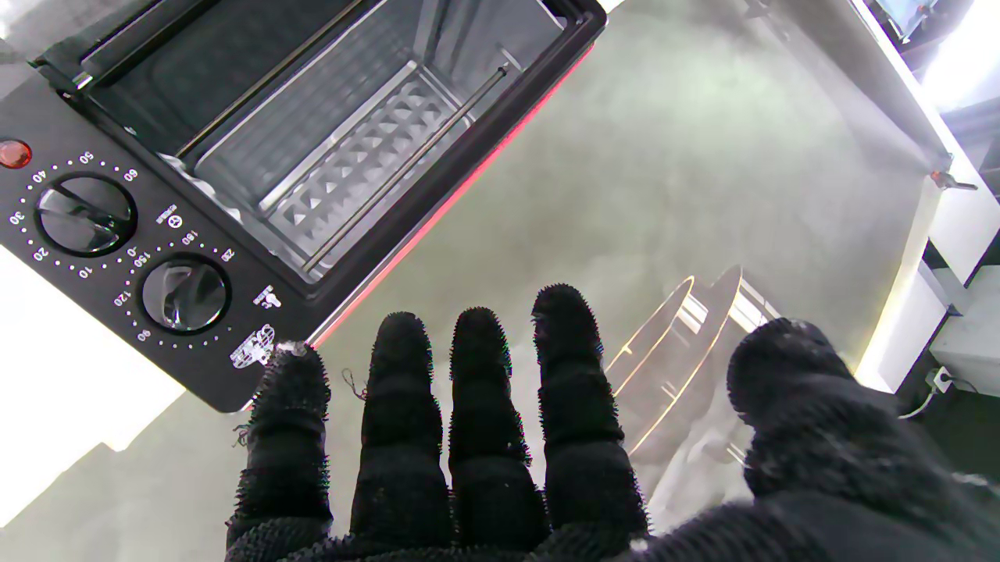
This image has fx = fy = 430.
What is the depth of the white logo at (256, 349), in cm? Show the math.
Actual size ≈ 2.4 cm
Edge pixels: (238, 368), (274, 332)
Size in the image = √((274 - 238)² + (368 - 332)²) = 51 px
Depth = focal length · actual size / size in the image = 430 · 2.4 / 51 = 20.2 cm
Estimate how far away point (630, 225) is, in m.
0.774
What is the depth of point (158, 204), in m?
0.205
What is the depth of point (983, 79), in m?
2.080
